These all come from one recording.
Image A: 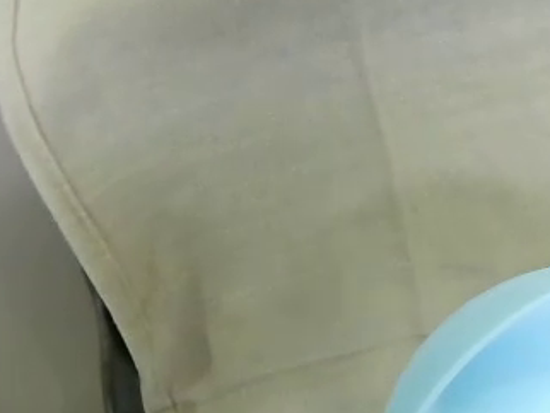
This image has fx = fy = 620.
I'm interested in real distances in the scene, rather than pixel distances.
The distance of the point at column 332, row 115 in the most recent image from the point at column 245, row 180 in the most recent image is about 0.03 meters.
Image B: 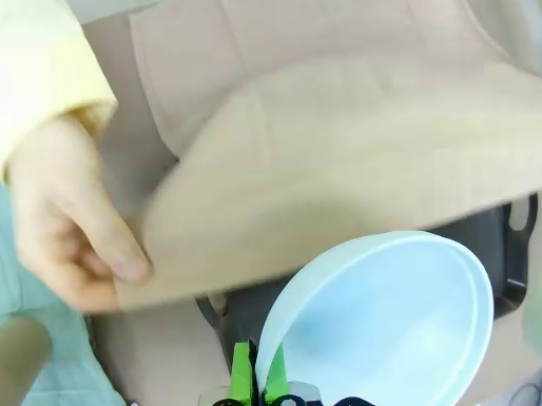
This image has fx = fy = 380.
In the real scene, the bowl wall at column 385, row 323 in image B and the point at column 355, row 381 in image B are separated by 0.04 meters, point to point.
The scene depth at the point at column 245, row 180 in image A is 0.19 meters.
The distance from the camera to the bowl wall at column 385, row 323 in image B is 0.18 meters.
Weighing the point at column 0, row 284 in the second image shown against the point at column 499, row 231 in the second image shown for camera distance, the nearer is the point at column 0, row 284 in the second image shown.
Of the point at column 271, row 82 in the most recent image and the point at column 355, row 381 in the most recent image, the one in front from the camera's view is the point at column 355, row 381 in the most recent image.
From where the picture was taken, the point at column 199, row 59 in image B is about 0.36 meters away.
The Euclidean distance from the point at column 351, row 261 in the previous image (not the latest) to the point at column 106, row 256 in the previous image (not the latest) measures 0.08 meters.
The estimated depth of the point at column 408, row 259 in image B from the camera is 0.16 meters.
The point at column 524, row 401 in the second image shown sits 1.45 meters from the camera.
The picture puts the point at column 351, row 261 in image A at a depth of 0.20 meters.
